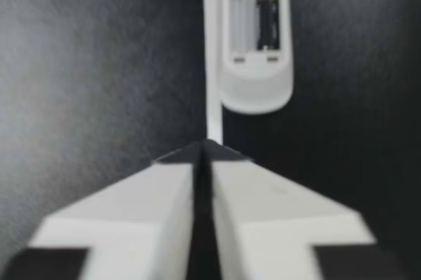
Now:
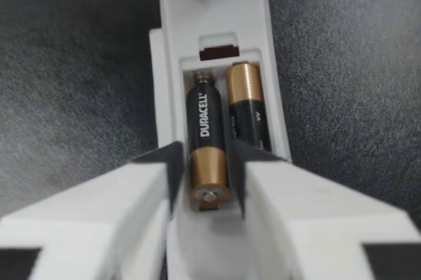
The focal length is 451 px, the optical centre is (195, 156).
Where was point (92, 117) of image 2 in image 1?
out of view
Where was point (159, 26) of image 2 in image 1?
out of view
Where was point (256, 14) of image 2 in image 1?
out of view
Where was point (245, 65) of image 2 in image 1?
out of view
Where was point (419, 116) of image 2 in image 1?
[376, 12]
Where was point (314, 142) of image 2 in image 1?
[306, 24]
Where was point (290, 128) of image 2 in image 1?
[292, 13]
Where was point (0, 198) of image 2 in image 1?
[100, 46]
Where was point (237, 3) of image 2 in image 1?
out of view
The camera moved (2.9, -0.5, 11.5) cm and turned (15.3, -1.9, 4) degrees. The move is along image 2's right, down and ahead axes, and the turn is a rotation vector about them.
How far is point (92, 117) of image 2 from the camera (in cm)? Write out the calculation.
In image 1: out of view, so can't triangulate
Estimated depth ~ 20.1 cm
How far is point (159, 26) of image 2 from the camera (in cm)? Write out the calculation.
In image 1: out of view, so can't triangulate
Estimated depth ~ 21.2 cm
